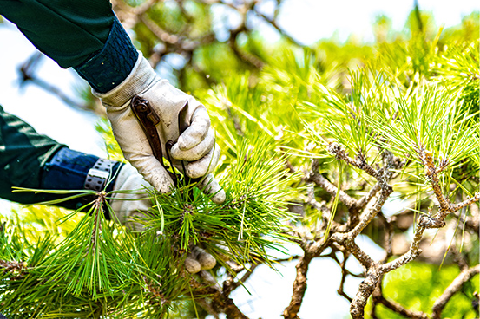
Judging by the image, how wide do you think the pruning shears is (centimeters)? 5.4 centimetres
The white work glove at (167,129) width (centimeters)? 11.1 centimetres
Distance of the jacket cuff at (72,176) relative to the white work glove at (167,129) (centimeters)? 19.8 centimetres
How wide do my fingers need to spread to hold the jacket cuff at (72,176) (centimeters)? 10.7 centimetres
